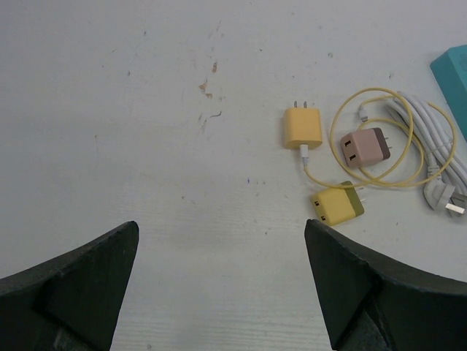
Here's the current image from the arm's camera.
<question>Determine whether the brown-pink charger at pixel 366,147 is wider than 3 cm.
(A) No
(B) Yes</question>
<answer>(B) Yes</answer>
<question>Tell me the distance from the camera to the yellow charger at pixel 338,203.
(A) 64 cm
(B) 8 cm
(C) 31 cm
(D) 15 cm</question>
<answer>(C) 31 cm</answer>
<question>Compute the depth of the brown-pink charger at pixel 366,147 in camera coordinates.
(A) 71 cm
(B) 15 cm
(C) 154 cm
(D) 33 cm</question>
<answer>(D) 33 cm</answer>
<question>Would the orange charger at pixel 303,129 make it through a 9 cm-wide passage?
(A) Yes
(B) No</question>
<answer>(A) Yes</answer>
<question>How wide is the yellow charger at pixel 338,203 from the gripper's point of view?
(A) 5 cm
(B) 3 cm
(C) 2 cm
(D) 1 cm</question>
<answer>(A) 5 cm</answer>
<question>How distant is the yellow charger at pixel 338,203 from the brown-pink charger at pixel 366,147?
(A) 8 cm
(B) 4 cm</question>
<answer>(A) 8 cm</answer>
